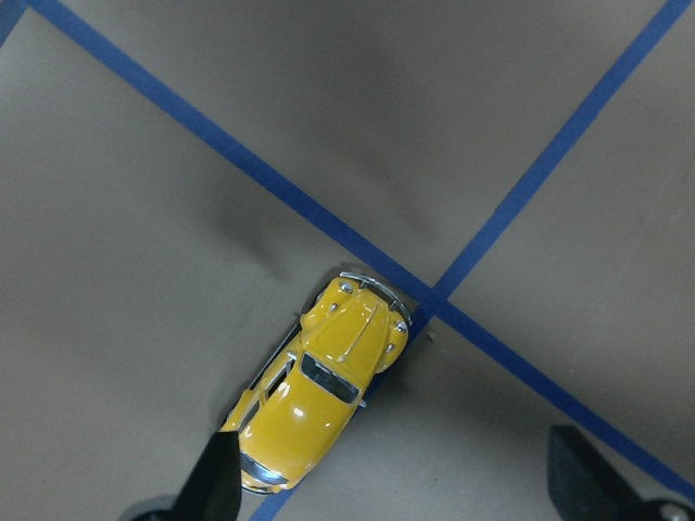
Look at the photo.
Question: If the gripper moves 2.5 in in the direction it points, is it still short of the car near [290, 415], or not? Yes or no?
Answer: no

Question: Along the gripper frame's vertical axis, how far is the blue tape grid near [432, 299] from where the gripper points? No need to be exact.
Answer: Shift 3 cm up.

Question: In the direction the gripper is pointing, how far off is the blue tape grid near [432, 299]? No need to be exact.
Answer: About 8 cm, forward only.

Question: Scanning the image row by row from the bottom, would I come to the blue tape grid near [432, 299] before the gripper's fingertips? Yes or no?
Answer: No.

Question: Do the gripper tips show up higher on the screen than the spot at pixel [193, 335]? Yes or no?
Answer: No.

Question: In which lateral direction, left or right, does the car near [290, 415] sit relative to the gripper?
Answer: Left, as far as I can tell.

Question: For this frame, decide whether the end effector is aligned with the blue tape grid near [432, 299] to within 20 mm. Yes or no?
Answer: no

